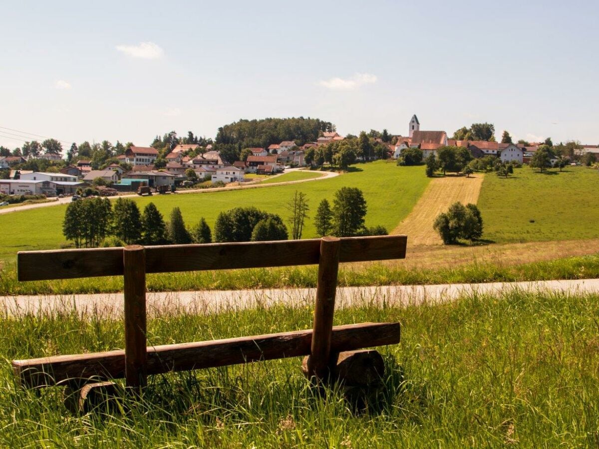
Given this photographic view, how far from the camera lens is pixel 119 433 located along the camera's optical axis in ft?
9.73

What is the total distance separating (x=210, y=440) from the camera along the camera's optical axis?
3072mm

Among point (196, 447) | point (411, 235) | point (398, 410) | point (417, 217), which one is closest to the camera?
point (196, 447)

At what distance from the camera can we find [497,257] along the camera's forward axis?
57.6 ft

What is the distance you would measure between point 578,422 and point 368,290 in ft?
22.0

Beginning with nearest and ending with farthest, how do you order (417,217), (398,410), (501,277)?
(398,410) → (501,277) → (417,217)

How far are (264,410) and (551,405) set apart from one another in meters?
2.09

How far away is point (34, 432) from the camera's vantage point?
9.95 feet

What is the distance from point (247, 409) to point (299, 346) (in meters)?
0.68

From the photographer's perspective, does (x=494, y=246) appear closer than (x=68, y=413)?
No

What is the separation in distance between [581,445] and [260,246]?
250 centimetres

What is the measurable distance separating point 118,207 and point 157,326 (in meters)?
69.6

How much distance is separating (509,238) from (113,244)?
48422 millimetres

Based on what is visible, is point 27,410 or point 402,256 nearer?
point 27,410

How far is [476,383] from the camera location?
4.11 metres

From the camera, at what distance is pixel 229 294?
30.3ft

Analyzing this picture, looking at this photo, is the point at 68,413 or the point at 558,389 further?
the point at 558,389

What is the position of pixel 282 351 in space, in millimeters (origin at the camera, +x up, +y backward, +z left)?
(-1001, -3969, 135)

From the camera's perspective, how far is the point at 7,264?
12828mm

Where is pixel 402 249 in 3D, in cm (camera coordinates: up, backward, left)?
(-22, -447, -91)

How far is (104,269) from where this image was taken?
11.5ft

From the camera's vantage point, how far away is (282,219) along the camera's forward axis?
7406 cm

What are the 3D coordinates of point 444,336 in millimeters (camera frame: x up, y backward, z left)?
(-1238, -5609, -1609)
